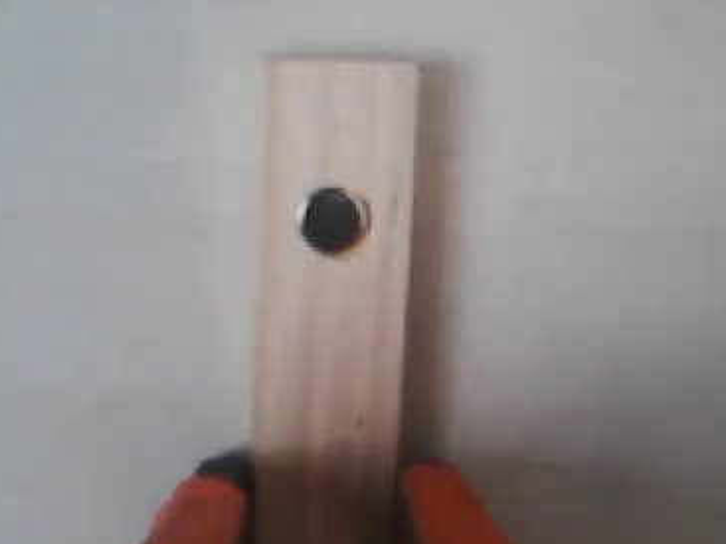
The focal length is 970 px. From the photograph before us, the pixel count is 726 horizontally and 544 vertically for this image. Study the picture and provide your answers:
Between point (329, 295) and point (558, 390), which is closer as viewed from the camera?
point (329, 295)

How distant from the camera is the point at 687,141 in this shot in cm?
11.8

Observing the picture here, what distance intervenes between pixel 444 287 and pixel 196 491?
3.9 cm

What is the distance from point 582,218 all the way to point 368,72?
1.43 inches

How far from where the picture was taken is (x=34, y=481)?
12.3 centimetres

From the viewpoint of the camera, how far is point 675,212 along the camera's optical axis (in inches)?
4.73

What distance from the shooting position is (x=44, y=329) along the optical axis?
11.8cm

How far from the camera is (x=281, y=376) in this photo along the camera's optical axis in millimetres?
103

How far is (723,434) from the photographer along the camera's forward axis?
0.128m

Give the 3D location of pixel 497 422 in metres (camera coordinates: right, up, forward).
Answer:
(0.017, -0.019, 0.125)

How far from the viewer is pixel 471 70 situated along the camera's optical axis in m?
0.114

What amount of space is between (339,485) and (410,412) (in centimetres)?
2.1

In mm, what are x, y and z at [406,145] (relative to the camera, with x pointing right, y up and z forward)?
(4, 13, 99)

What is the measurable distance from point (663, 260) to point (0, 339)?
3.22 inches

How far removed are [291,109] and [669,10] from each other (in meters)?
0.047

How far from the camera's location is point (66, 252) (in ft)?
0.380

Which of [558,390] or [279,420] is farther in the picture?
[558,390]

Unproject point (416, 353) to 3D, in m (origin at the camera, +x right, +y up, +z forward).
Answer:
(0.007, -0.010, 0.122)

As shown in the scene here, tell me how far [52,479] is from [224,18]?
61mm

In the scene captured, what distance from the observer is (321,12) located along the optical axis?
11.1 cm
